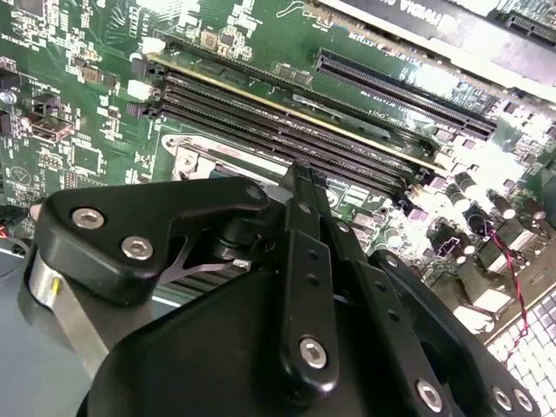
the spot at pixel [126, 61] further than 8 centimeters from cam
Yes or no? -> yes
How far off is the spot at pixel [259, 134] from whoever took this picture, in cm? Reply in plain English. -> Depth: 18.1 centimeters.
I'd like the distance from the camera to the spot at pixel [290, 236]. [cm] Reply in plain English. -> Roughly 9.4 centimeters from the viewpoint.
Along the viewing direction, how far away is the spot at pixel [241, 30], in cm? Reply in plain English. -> It's 15.4 centimeters away.
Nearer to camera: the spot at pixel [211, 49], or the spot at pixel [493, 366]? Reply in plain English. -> The spot at pixel [493, 366] is closer.
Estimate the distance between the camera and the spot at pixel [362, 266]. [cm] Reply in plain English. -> The spot at pixel [362, 266] sits about 9.7 centimeters away.
